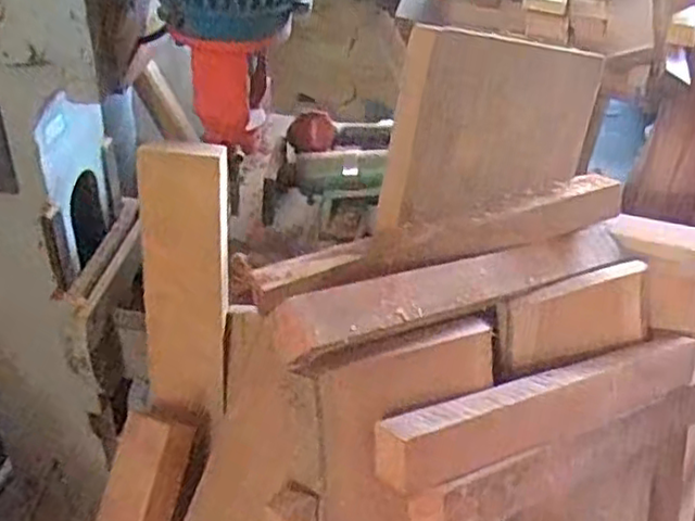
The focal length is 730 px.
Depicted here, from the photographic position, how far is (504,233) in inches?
30.33

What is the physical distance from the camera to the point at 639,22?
1328 mm

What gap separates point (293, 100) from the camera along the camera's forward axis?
2.65 m

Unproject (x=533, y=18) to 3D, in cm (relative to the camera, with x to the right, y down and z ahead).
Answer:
(31.0, -40.2, 121.5)

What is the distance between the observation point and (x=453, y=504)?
629mm

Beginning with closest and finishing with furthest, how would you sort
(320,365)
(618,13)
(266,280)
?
(320,365), (266,280), (618,13)

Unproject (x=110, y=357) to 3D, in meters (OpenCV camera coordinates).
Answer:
(-0.313, 0.128, 0.964)

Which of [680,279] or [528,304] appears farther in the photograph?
[680,279]

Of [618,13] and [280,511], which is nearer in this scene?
[280,511]

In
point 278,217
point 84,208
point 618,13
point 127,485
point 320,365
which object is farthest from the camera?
point 618,13

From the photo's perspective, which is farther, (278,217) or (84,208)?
(278,217)

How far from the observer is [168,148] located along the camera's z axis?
0.71 meters

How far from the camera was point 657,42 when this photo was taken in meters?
1.07

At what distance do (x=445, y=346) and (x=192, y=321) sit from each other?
0.29m

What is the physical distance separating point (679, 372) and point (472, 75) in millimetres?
402

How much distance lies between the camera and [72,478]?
1243mm

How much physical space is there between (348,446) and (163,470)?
0.838 ft

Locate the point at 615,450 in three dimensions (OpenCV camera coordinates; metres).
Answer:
(0.271, 0.193, 0.740)

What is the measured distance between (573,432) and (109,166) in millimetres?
666

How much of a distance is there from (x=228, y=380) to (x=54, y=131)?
0.34m

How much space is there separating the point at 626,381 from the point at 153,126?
3.760 feet

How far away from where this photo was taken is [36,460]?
1248 millimetres

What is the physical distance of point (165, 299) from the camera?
78.1cm
